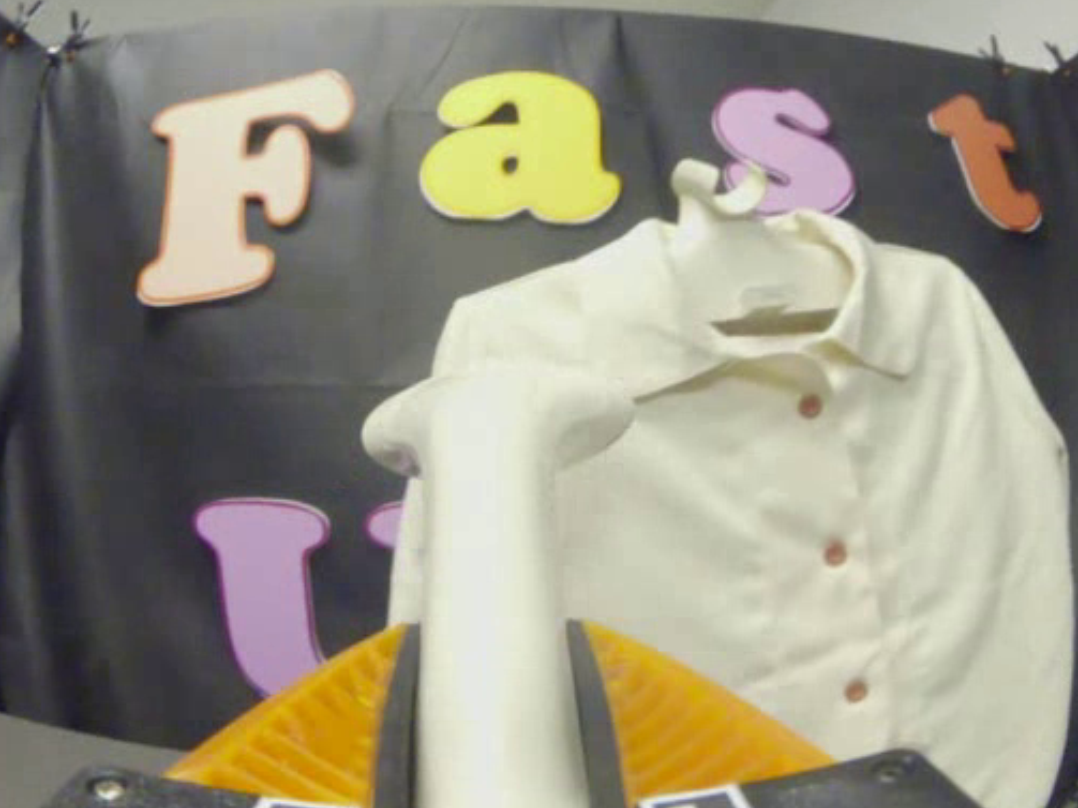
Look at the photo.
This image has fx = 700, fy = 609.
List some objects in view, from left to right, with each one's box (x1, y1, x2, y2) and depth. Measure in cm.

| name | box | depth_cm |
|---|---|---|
| orange letter | [137, 69, 354, 306] | 74.7 |
| purple letter | [195, 497, 330, 694] | 65.8 |
| yellow letter | [420, 71, 619, 225] | 82.1 |
| white clothes hanger | [671, 159, 853, 328] | 44.2 |
| purple letter | [712, 88, 855, 216] | 89.0 |
| orange letter | [928, 94, 1042, 234] | 91.7 |

